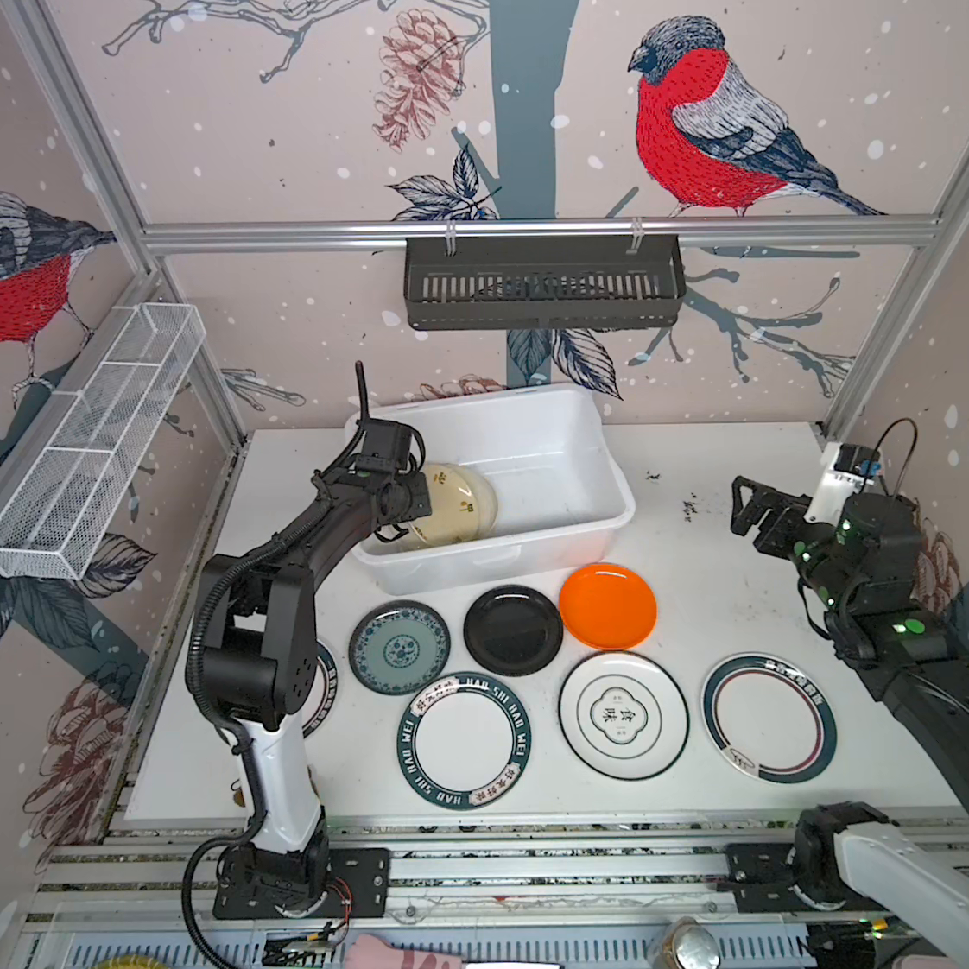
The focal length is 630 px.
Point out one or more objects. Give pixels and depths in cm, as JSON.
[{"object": "orange plate", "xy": [605, 604], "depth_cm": 97.8}, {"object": "teal patterned small plate", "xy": [417, 662], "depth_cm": 92.8}, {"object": "white plate black emblem", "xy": [623, 715], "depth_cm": 87.5}, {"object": "green rim lettered plate", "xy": [465, 730], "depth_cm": 86.0}]
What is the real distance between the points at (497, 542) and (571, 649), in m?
0.204
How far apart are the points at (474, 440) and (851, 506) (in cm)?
69.3
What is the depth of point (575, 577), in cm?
101.5
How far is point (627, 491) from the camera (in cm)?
96.2
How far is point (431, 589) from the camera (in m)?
1.007
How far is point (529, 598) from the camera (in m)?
0.962
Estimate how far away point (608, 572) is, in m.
1.022
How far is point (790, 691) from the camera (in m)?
0.897
